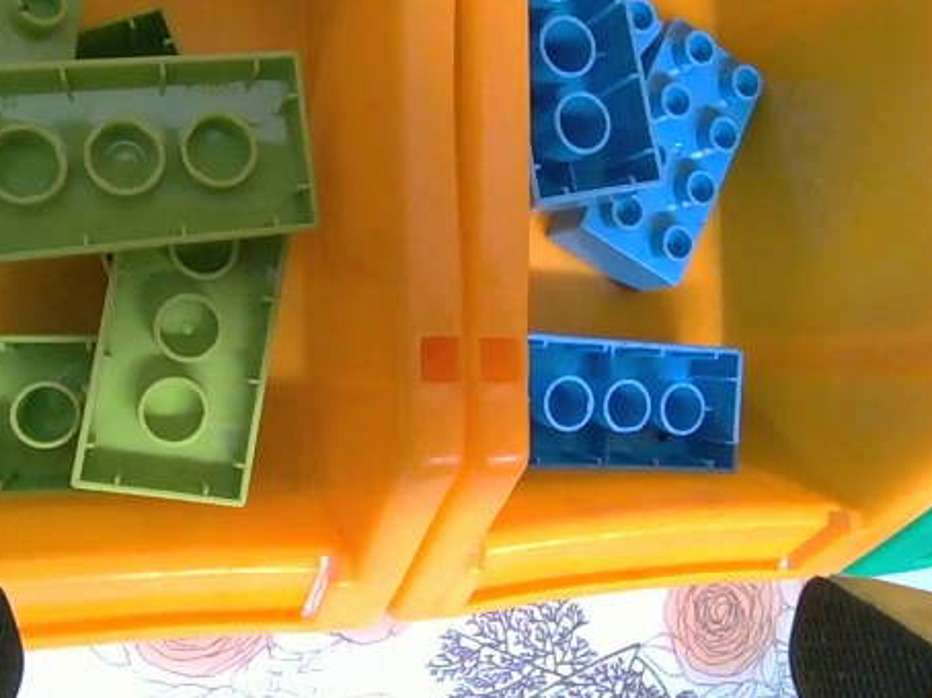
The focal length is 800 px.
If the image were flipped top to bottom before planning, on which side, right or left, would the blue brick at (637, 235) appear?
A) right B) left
A) right

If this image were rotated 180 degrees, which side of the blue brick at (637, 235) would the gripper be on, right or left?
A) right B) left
A) right

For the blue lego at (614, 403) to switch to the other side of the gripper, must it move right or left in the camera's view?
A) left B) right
A) left

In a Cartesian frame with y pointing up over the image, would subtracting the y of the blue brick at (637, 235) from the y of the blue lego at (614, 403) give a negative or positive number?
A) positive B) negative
B) negative

